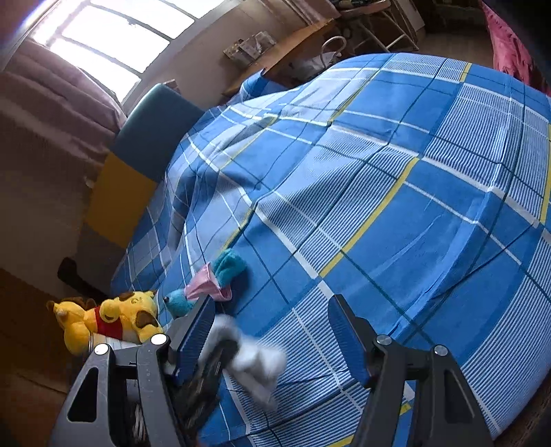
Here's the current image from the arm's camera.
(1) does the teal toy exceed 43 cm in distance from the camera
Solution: no
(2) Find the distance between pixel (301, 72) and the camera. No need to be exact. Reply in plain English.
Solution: The range from the camera to pixel (301, 72) is 65 cm.
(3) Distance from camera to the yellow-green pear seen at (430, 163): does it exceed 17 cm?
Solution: There isn't a yellow-green pear in this view.
